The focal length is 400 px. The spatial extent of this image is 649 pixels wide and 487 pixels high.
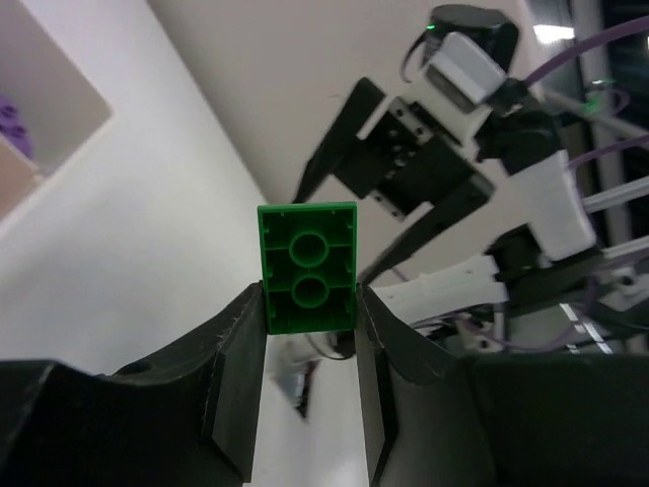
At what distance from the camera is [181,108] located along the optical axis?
628 mm

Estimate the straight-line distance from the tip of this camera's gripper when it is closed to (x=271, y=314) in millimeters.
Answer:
17

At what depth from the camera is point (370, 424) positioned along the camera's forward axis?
0.10 m

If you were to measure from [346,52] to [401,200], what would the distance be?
0.47 metres

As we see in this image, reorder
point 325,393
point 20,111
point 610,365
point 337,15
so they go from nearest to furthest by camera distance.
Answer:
point 610,365, point 20,111, point 337,15, point 325,393

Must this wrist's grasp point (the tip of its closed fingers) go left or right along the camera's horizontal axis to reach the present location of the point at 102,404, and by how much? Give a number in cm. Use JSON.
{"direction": "left", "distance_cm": 1.9}

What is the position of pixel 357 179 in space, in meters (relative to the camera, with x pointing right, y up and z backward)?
(0.025, 0.055, -0.339)

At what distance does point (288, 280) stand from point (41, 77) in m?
0.32

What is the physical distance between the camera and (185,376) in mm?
64

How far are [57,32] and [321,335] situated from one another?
1.699 ft

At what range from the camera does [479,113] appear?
0.27 meters

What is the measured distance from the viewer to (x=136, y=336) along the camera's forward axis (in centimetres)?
39.3

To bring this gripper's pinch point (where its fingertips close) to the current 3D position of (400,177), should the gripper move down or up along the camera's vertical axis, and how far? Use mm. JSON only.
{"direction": "up", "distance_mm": 72}

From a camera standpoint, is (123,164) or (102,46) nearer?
(123,164)

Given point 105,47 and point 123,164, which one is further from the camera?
point 105,47

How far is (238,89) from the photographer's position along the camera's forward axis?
746mm

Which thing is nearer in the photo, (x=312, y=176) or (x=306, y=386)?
(x=312, y=176)

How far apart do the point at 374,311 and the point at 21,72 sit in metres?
0.36

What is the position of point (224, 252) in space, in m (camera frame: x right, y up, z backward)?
(-0.157, -0.013, -0.600)

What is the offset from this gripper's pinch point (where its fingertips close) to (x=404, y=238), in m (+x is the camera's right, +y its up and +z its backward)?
(0.064, 0.022, -0.152)

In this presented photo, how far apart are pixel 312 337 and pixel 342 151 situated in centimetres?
40.3

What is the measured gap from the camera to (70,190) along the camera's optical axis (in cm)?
38.0

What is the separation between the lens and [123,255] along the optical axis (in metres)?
0.41

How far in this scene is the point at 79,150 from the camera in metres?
0.29

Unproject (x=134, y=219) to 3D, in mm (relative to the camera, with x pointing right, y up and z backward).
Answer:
(-220, 27, -448)

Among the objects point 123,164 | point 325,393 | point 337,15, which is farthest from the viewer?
point 325,393

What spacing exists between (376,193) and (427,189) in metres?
0.05
